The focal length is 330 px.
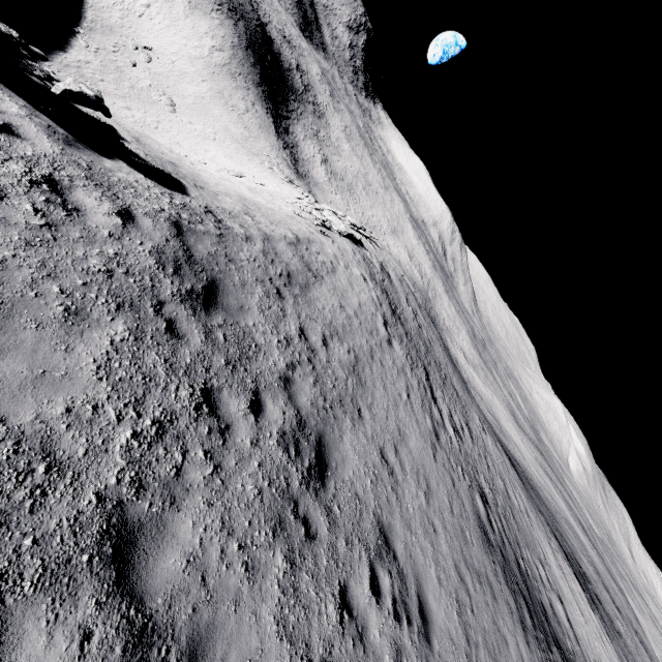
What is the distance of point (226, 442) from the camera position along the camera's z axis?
5195 millimetres

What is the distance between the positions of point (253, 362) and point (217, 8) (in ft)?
260

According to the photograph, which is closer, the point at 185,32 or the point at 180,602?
the point at 180,602

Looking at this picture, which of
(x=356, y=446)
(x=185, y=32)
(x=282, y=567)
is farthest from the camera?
(x=185, y=32)

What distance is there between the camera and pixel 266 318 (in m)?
8.03

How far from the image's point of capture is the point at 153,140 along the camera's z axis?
12633 millimetres

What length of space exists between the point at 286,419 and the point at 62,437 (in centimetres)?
376

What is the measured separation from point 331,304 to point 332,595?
28.1ft

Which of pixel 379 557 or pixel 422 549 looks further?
pixel 422 549

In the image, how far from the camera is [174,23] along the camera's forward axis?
52.7m

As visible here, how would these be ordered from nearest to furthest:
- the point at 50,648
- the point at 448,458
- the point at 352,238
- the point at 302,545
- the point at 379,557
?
the point at 50,648
the point at 302,545
the point at 379,557
the point at 448,458
the point at 352,238

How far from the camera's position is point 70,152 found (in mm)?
6207

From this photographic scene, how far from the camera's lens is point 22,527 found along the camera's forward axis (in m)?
2.95

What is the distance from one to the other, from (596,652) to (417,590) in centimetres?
2205

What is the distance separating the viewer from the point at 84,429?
3.71m

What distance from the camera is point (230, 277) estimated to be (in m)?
7.69

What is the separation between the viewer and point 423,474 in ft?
36.6

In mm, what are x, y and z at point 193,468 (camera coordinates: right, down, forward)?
(-1883, 1883, 4547)

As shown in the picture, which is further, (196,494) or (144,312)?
(144,312)

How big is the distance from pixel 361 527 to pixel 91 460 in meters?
5.39

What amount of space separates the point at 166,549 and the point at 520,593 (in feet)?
51.7

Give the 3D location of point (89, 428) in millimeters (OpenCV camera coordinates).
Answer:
(-2742, 1110, 3758)

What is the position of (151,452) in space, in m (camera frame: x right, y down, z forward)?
(-2.27, 1.54, 4.18)
